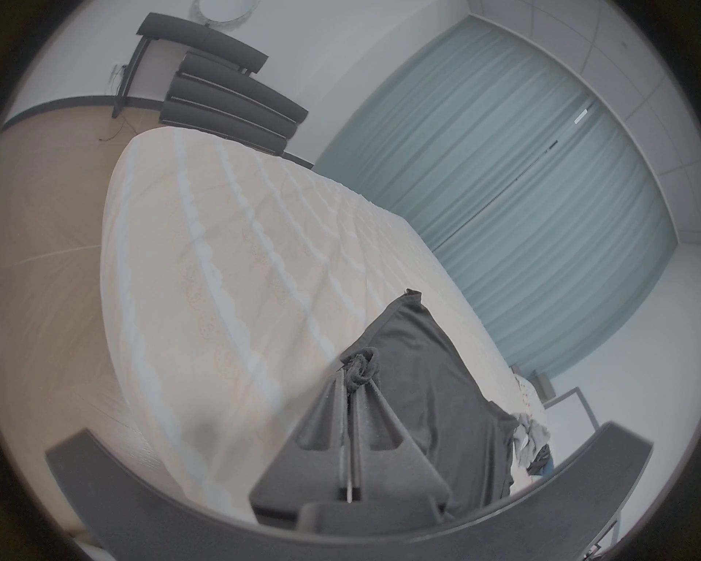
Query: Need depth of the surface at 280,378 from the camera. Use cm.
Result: 13.2 cm
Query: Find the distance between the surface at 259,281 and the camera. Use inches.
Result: 6.7 in
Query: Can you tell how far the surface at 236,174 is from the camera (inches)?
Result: 9.4 in
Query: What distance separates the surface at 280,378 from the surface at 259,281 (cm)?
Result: 9.1 cm
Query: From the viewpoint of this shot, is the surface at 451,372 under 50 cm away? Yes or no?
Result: yes
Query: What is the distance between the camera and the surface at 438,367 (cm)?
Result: 31.1 cm
